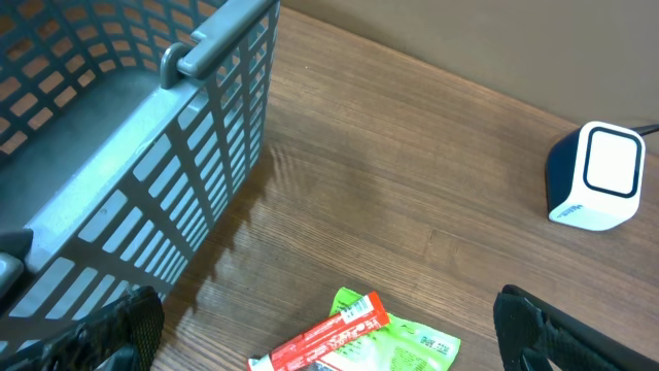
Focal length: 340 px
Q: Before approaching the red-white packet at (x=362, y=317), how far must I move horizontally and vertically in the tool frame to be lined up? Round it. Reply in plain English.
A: Go 3 cm right and 20 cm down.
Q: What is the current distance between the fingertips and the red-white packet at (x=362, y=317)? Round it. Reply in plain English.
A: Estimated at 26 cm.
